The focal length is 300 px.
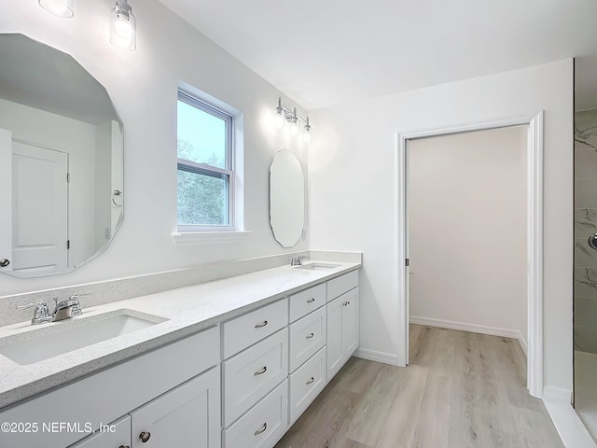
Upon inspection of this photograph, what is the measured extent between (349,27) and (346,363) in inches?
102

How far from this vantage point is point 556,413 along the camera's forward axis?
1.96 m

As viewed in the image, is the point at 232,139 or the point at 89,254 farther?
the point at 232,139

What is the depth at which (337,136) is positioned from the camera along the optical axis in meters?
2.98

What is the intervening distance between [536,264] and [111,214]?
2.70 metres

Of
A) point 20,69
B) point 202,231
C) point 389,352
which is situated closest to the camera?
point 20,69

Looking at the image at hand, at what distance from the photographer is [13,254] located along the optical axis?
44.2 inches

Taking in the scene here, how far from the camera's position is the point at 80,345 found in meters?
1.15

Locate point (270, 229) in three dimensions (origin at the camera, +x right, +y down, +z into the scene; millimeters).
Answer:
(-238, 43, 2539)

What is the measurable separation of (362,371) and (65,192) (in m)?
2.42

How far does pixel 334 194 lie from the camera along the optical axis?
2990 mm

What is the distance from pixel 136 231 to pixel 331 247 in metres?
1.88

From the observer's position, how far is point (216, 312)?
4.06ft

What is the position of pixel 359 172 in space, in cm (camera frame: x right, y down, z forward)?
(57, -49, 286)

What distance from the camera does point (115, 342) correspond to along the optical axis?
937 millimetres

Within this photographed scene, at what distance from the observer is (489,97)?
2357 millimetres

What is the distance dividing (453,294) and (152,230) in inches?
132

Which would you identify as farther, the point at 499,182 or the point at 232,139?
the point at 499,182

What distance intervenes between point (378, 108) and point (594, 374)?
2.84 meters

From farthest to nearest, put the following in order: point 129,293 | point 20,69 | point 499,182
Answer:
point 499,182
point 129,293
point 20,69

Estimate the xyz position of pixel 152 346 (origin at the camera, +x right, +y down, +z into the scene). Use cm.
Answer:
(-46, 39, 97)

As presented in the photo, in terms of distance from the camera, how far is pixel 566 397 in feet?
6.80

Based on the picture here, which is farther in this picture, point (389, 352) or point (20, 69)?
point (389, 352)
